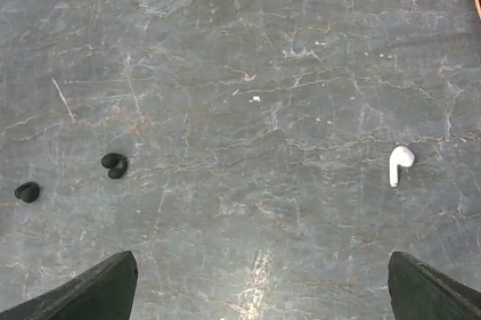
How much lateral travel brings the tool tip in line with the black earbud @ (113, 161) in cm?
14.8 centimetres left
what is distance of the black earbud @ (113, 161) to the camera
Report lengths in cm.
44.0 centimetres
